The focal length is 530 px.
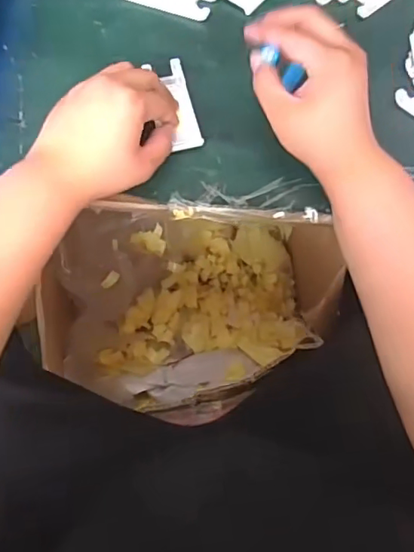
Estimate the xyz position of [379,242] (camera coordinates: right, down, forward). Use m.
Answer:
(0.136, -0.027, 0.428)

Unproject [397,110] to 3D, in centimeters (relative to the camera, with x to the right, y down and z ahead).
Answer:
(18.2, -15.9, 51.2)

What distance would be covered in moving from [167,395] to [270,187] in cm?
49.4

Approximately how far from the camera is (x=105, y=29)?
54.6 cm

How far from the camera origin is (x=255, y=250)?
0.967 metres

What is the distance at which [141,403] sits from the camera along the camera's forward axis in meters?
0.878

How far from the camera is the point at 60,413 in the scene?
57.7 cm

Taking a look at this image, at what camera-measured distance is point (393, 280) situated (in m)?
0.426

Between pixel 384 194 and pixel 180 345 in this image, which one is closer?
pixel 384 194

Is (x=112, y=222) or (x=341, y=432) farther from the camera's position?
(x=112, y=222)

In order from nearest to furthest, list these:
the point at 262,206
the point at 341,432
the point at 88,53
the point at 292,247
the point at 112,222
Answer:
1. the point at 262,206
2. the point at 88,53
3. the point at 341,432
4. the point at 112,222
5. the point at 292,247

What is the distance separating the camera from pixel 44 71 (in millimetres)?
529

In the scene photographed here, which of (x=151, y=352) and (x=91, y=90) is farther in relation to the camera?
(x=151, y=352)

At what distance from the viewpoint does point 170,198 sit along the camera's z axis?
0.478 m

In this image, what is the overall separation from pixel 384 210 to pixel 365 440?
28.7 centimetres

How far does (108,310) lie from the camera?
34.83 inches

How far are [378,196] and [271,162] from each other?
0.390 ft

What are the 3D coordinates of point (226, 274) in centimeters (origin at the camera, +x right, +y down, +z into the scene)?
(3.4, -0.2, 94.4)

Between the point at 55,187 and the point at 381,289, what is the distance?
0.267 metres

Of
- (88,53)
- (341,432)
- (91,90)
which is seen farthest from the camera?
(341,432)

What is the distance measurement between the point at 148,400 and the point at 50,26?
0.576 meters

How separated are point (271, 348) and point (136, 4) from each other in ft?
1.730

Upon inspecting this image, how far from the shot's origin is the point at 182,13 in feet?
1.805
